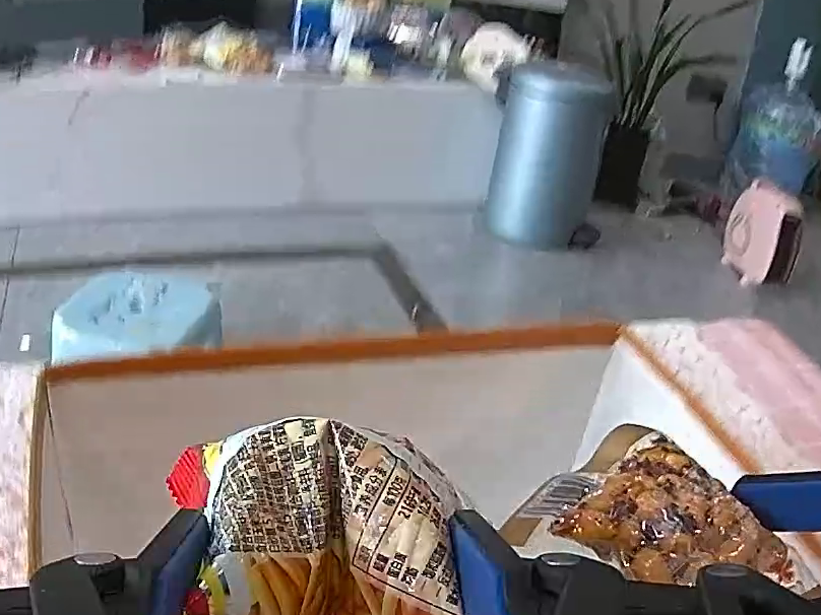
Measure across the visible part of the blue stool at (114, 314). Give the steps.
True size ≈ 23.8 cm
Edge pixels: (52, 321), (219, 303)
Size in pixels = √((219 − 52)² + (321 − 303)²) = 168 px
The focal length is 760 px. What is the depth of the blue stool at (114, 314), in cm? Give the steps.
Distance = focal length × true size / size in pixels = 760 × 23.8 / 168 = 107.7 cm
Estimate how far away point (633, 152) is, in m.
1.905
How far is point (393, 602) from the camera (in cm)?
13.8
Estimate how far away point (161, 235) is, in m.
1.559
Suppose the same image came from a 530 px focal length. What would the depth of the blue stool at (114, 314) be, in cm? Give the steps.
Distance = focal length × true size / size in pixels = 530 × 23.8 / 168 = 75.1 cm
